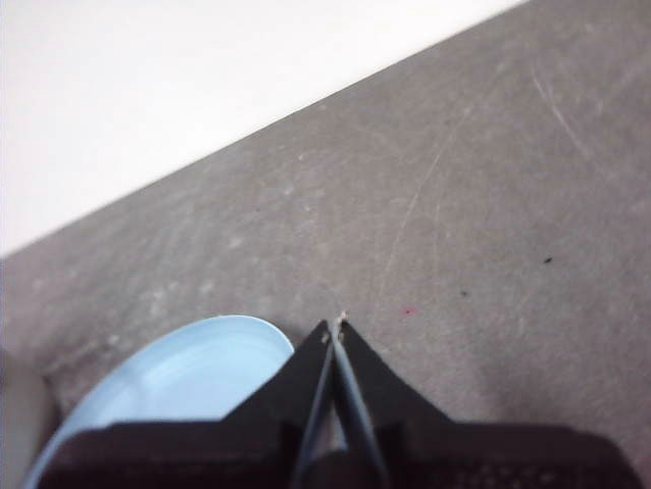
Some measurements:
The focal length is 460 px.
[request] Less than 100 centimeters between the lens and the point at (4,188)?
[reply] Yes
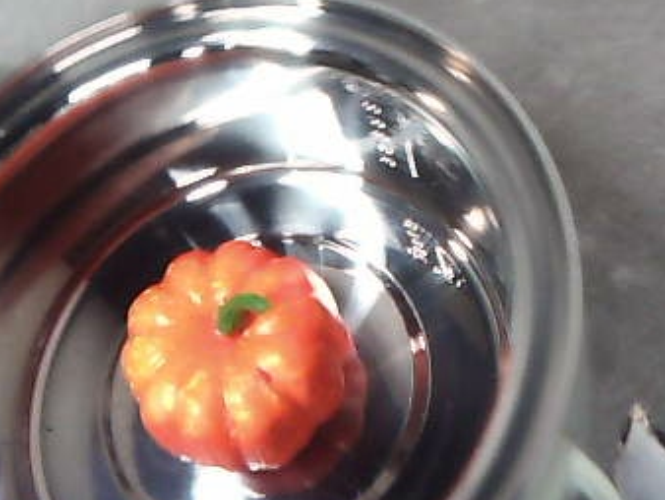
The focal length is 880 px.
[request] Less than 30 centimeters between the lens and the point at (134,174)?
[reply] No
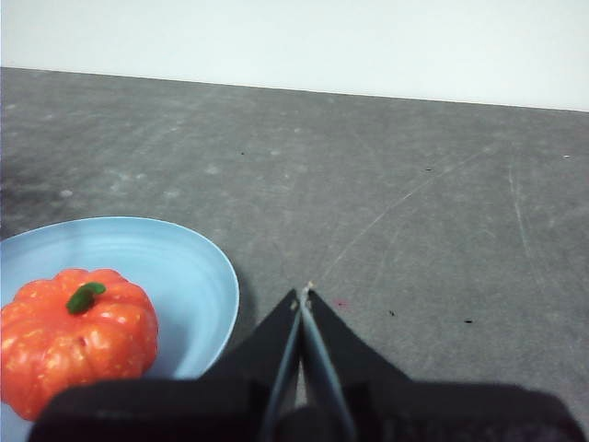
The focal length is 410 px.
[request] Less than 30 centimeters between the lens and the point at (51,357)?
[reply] Yes
